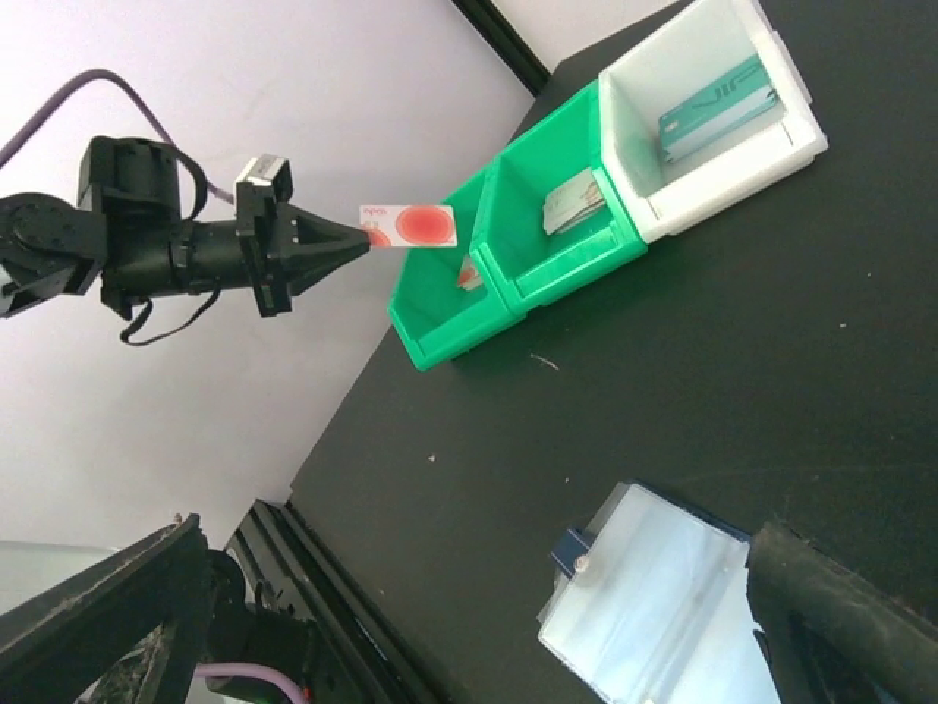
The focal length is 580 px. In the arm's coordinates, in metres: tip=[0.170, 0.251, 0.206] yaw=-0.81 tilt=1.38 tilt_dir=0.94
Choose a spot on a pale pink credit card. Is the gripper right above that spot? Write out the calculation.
Pale pink credit card: pixel (392, 226)
Going straight down, the gripper lands: below the picture
Gap right in the picture ≈ -0.166 m
Gap up in the picture ≈ 0.409 m
Picture right, in the arm's axes = (cos(yaw), sin(yaw)) = (cos(-0.81), sin(-0.81)) = (0.689, -0.724)
Picture up, in the arm's axes = (-sin(yaw), cos(yaw)) = (0.724, 0.689)
Move = gap right × picture right + gap up × picture up = -0.166 × (0.689, -0.724) + 0.409 × (0.724, 0.689) = (0.182, 0.402) m
Goal = tip + move = (0.170, 0.251) + (0.182, 0.402) = (0.352, 0.653) m
Length of the move = √(0.182² + 0.402²) = 0.441 m
Lined up (within 0.02 m)? 0.441 ≥ 0.02, so no
